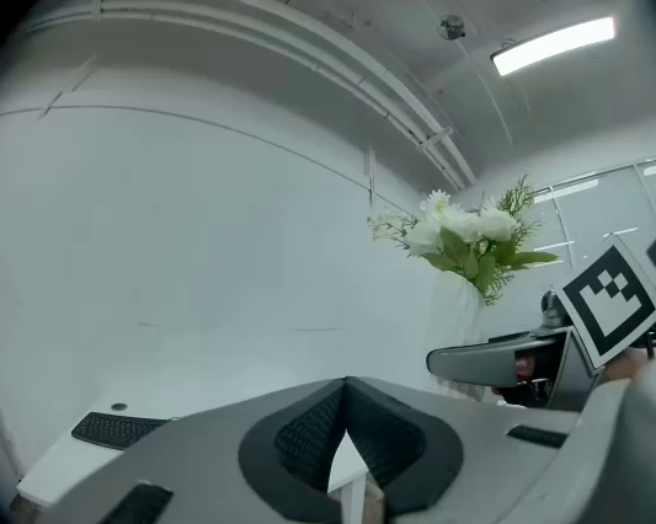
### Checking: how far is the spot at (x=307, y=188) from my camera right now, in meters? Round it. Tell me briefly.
Around 1.3 m.

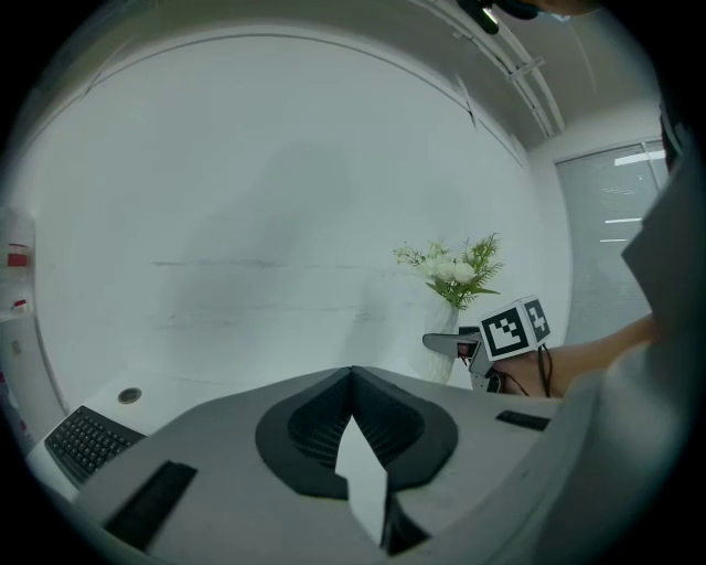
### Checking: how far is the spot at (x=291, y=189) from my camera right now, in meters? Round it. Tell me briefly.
Around 0.4 m.

